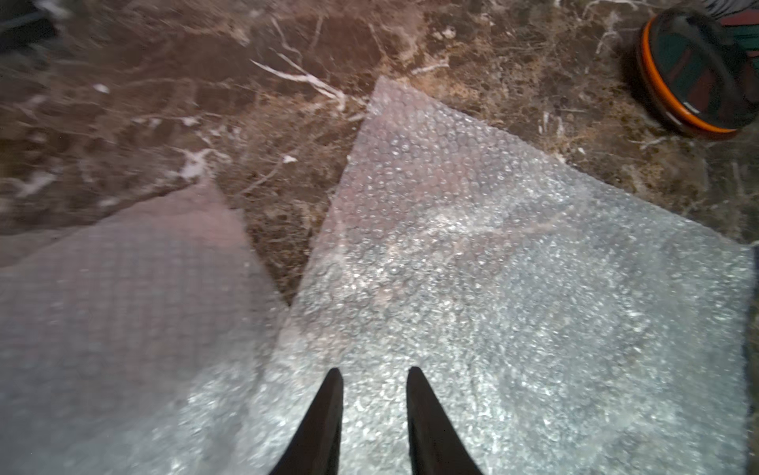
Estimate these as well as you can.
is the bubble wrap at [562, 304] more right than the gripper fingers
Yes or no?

Yes

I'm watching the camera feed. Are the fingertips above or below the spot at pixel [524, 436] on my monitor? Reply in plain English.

In the image, the fingertips are above the spot at pixel [524, 436].

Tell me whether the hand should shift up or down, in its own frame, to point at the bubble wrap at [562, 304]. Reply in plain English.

In gripper coordinates, pointing straight at the bubble wrap at [562, 304] requires the gripper to move down.

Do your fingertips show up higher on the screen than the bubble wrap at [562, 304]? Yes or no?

No.

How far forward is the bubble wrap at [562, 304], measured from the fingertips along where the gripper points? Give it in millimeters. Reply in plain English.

In the pointing direction, the distance still to close between the jaws and the bubble wrap at [562, 304] is 115 mm.

